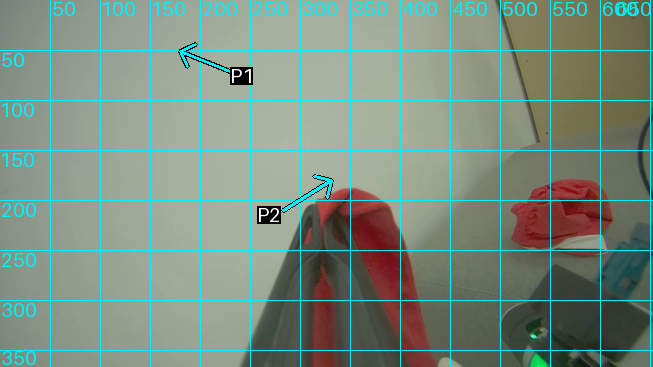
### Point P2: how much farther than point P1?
around 195 mm

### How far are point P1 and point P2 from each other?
around 430 mm

